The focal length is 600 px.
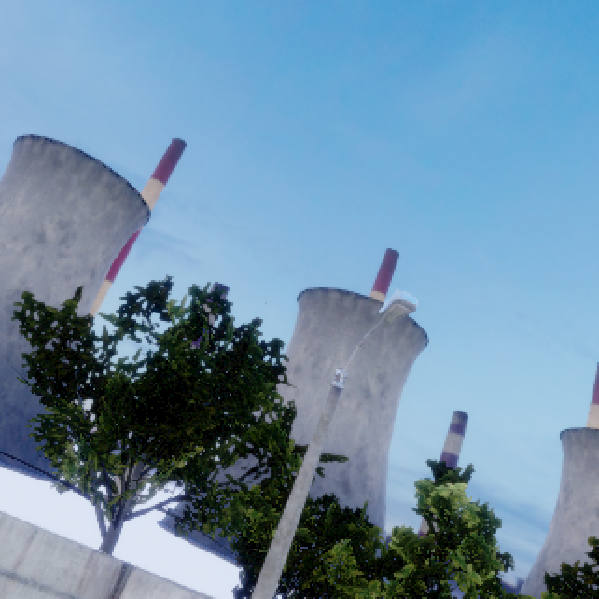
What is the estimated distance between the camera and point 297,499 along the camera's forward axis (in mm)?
12505

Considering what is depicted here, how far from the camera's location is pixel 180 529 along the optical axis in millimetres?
16102

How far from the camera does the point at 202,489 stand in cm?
1657

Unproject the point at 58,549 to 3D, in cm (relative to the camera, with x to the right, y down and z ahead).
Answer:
(-481, 494, 1223)

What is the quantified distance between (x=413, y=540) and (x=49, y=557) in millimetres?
8997

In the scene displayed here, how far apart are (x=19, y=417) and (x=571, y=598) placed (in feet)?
245

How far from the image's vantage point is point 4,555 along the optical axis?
1192 centimetres

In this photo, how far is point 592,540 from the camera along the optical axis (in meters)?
22.4

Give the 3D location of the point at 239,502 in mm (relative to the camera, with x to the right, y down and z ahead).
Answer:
(-1739, 5794, 17619)

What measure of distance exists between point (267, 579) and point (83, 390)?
8021mm

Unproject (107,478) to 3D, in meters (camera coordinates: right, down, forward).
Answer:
(-5.41, 4.97, 17.08)

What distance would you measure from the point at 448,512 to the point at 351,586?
3410mm

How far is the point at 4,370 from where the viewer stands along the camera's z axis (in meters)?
79.0

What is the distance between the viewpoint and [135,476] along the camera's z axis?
16794 mm

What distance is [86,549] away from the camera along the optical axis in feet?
40.6

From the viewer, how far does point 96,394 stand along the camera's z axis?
1891 centimetres
